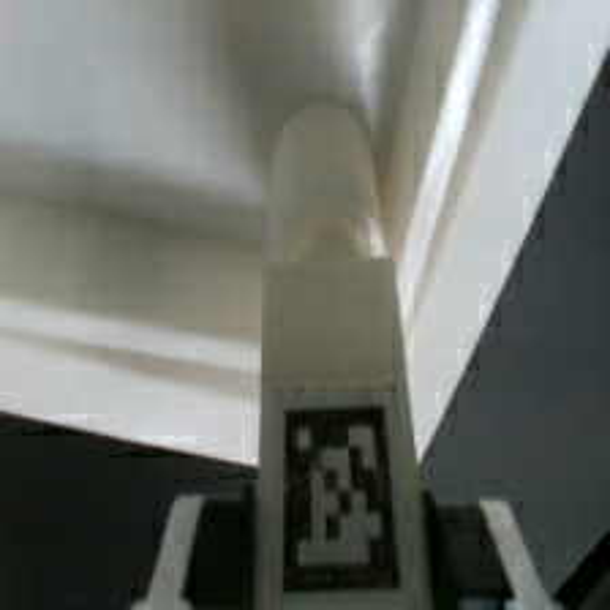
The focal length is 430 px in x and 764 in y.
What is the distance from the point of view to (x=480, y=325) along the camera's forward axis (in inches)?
5.03

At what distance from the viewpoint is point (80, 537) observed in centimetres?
23.1

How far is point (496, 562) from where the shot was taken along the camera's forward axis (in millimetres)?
73

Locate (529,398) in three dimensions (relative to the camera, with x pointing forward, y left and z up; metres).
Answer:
(0.191, -0.097, -0.025)

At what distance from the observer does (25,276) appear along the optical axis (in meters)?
0.12

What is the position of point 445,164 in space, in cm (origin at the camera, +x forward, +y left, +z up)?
(10.5, -3.3, 1.9)

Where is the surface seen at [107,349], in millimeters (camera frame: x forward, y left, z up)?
(129, 60, -8)

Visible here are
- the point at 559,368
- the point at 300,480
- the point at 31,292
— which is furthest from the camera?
the point at 559,368

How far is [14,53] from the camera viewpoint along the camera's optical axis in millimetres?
118

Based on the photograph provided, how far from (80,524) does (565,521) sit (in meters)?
0.26

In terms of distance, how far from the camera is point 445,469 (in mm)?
211

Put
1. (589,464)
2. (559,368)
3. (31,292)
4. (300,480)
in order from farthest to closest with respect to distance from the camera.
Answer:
1. (589,464)
2. (559,368)
3. (31,292)
4. (300,480)

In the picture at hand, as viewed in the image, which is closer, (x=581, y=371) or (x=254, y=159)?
(x=254, y=159)

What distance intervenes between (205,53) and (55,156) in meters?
0.05

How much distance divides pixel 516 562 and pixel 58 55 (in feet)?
0.43

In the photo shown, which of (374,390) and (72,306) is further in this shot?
(72,306)

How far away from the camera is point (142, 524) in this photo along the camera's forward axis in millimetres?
226

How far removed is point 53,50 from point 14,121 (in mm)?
20

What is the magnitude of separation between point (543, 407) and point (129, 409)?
0.17 metres

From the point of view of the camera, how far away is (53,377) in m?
0.13

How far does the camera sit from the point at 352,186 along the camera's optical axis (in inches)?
4.56

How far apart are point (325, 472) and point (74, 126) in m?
0.10

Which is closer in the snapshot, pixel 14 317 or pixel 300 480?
pixel 300 480
